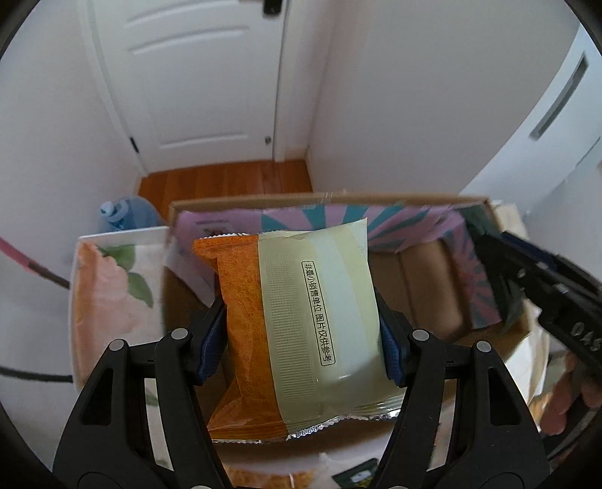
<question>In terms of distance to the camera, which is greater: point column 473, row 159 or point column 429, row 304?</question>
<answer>It's point column 473, row 159.</answer>
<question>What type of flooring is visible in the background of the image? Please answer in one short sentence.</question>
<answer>The visible floor is reddish-brown and appears to be wood.</answer>
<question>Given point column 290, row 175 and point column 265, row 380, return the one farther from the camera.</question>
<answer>My answer is point column 290, row 175.</answer>
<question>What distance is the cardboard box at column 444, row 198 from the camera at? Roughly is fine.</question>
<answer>Somewhere near 185 mm.</answer>
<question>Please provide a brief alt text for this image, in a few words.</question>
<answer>Robotic gripper holding a packaged item indoors</answer>
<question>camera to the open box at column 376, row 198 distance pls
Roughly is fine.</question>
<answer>Roughly 172 mm.</answer>
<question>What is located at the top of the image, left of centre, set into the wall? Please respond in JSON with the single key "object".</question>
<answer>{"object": "white door"}</answer>
